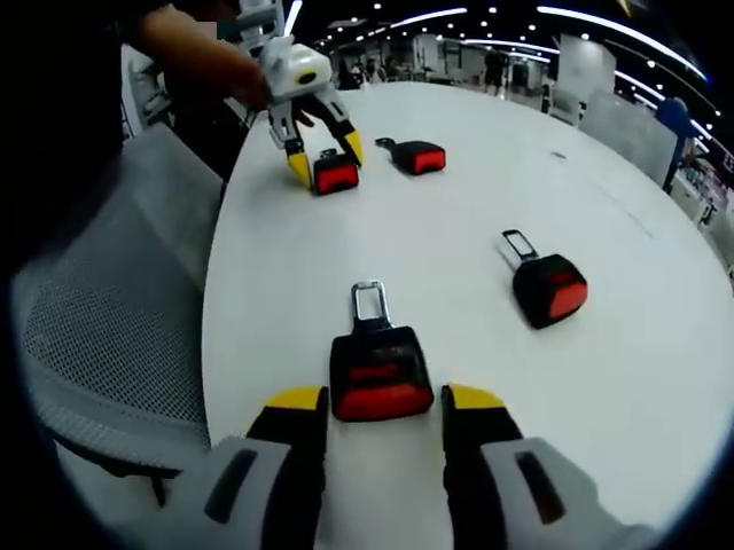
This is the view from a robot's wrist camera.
What distance is the spot at (357, 222) from the camera at?
22.2 cm

Measure the straight-line distance from the spot at (333, 125) to the spot at (320, 287).
22.0 cm

Between the spot at (216, 285) and the spot at (452, 236), how far is it?
21.9 cm

